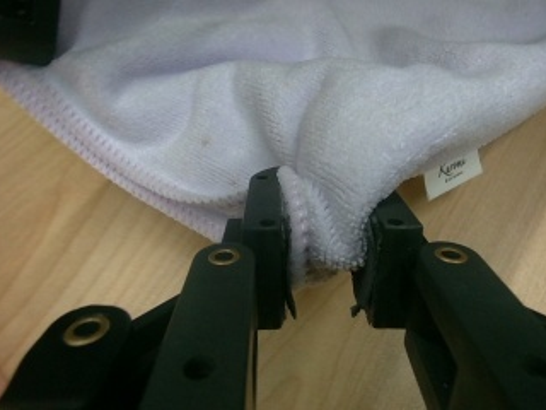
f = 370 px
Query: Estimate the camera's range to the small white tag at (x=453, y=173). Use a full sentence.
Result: From the lens, the small white tag at (x=453, y=173) is about 13.8 cm away.
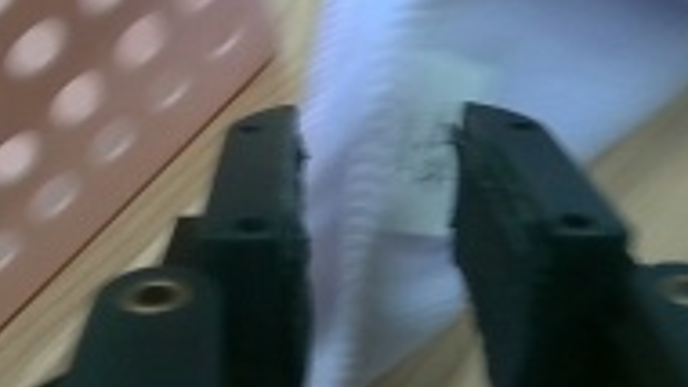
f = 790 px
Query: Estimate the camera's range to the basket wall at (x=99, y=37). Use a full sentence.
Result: From the lens, the basket wall at (x=99, y=37) is about 12.9 cm away.
